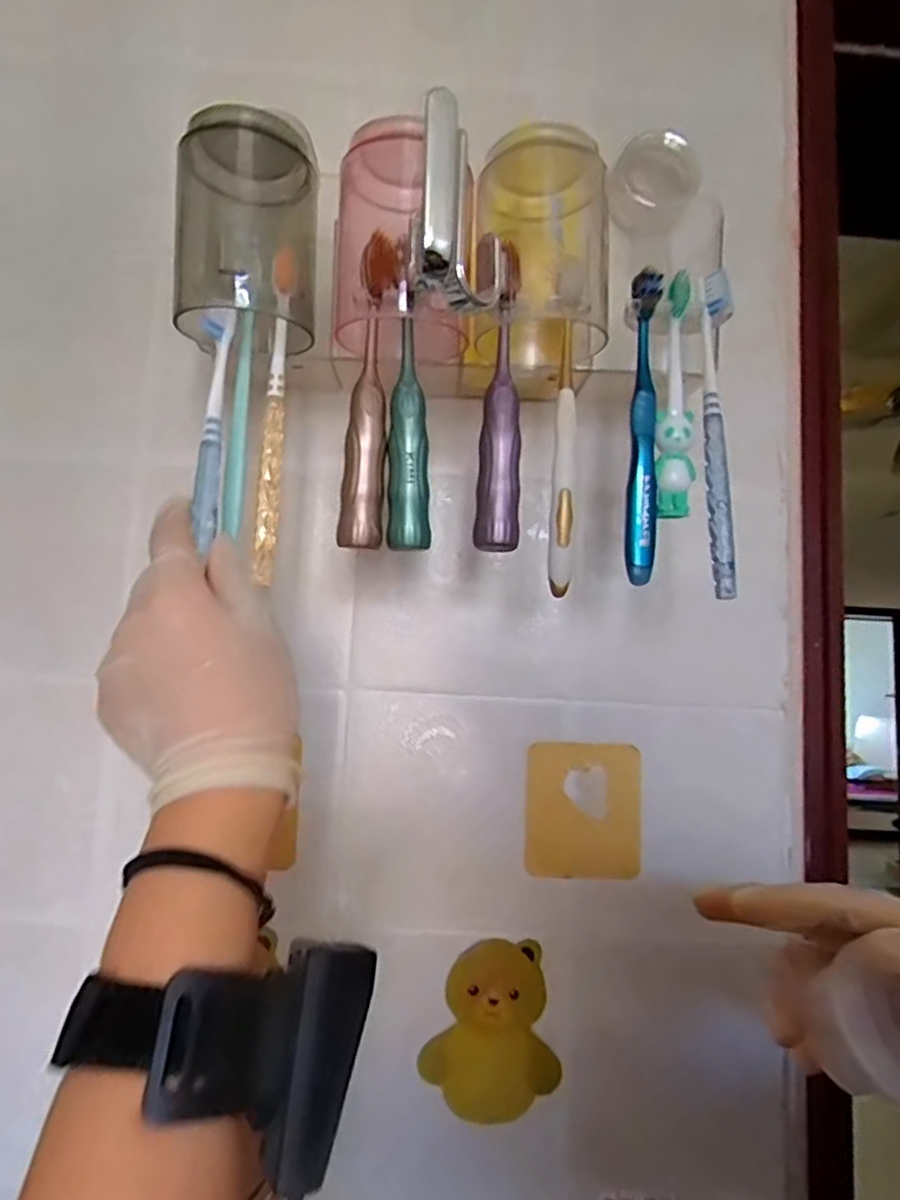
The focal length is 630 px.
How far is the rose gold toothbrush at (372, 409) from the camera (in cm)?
35.2
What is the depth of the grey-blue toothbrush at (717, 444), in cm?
35.0
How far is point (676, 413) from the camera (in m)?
0.342
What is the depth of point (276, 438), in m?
0.339
